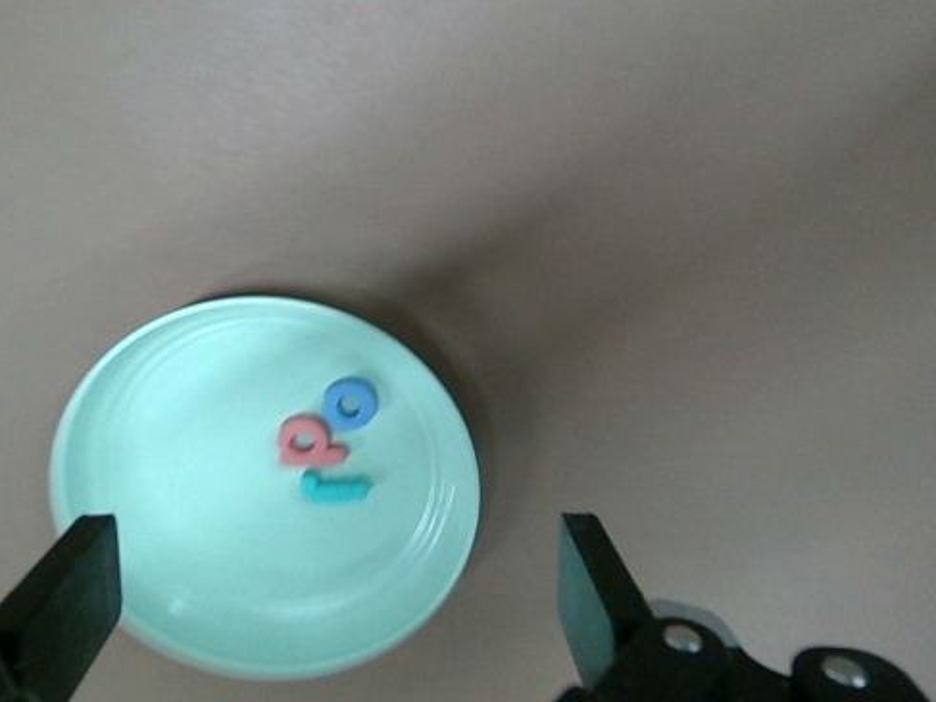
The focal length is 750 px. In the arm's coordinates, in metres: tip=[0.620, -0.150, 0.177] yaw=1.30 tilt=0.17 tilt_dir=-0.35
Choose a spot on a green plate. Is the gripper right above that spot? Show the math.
Green plate: pixel (270, 568)
Where the gripper would land: (370, 280)
Error right in the picture ≈ -0.054 m
Error up in the picture ≈ -0.148 m
Picture right, in the arm's axes = (cos(yaw), sin(yaw)) = (cos(1.30), sin(1.30)) = (0.267, 0.964)
Picture up, in the arm's axes = (-sin(yaw), cos(yaw)) = (-0.964, 0.267)
Move = error right × picture right + error up × picture up = -0.054 × (0.267, 0.964) + (-0.148) × (-0.964, 0.267) = (0.128, -0.092) m
New position = tip + move = (0.620, -0.150) + (0.128, -0.092) = (0.748, -0.242) m
Length of the move = √(0.128² + (-0.092)²) = 0.158 m
Lined up (within 0.02 m)? 0.158 ≥ 0.02, so no
